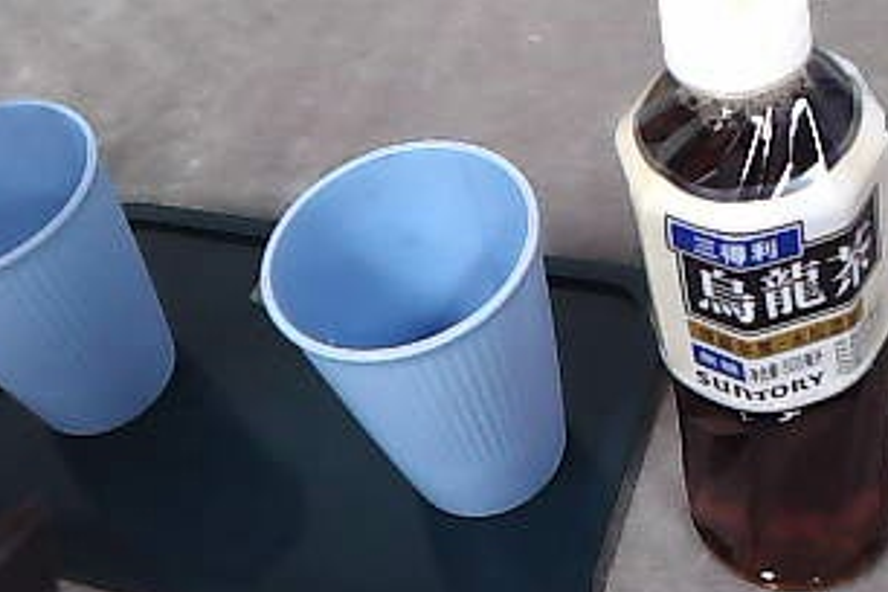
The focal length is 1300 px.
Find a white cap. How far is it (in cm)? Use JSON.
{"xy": [735, 4], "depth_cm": 26.8}
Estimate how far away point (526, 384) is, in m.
0.39
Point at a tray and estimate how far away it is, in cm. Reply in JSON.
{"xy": [245, 506], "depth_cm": 45.1}
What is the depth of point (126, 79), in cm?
63.0
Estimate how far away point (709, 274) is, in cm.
29.2
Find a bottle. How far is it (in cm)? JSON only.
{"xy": [755, 155], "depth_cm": 27.8}
